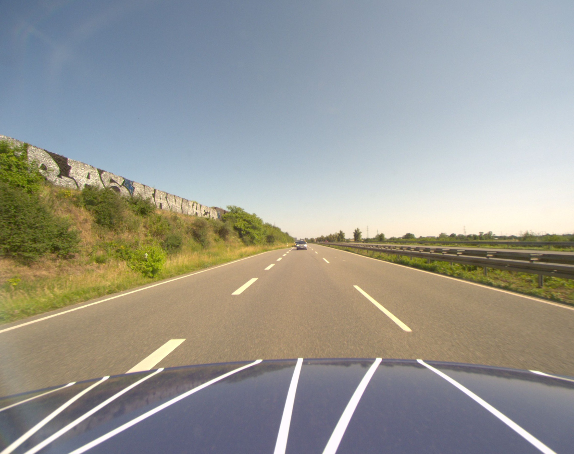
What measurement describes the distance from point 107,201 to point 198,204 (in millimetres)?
19681

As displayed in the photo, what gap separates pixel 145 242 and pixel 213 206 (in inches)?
1037

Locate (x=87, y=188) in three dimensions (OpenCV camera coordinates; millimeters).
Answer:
(-12319, -2340, 15452)

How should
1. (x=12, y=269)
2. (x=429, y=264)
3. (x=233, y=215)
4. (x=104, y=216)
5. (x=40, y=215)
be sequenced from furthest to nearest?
(x=233, y=215) > (x=104, y=216) > (x=429, y=264) > (x=40, y=215) > (x=12, y=269)

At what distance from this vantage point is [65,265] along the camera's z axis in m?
10.9

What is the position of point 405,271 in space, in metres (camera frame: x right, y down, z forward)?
(5.80, 2.16, 10.84)

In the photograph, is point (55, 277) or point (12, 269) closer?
point (12, 269)

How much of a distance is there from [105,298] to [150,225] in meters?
13.0

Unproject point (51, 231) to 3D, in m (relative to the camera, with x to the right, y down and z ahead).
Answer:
(-9.63, 0.23, 10.16)

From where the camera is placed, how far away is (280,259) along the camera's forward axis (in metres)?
21.7

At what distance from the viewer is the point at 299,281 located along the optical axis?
9.28 meters

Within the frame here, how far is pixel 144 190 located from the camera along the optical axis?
23.7 meters

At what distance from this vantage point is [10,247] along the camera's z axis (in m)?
8.87

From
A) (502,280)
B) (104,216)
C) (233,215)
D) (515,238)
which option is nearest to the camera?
(502,280)

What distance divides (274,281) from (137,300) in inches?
188

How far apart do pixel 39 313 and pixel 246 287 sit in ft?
17.3

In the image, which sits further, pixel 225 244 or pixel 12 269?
pixel 225 244

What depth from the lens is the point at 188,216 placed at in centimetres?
2973

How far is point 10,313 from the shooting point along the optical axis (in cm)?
569

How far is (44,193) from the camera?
13584 millimetres

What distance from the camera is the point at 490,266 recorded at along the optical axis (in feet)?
24.4

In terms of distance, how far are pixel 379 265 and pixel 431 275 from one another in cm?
403

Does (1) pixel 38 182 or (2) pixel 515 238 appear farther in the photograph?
(2) pixel 515 238
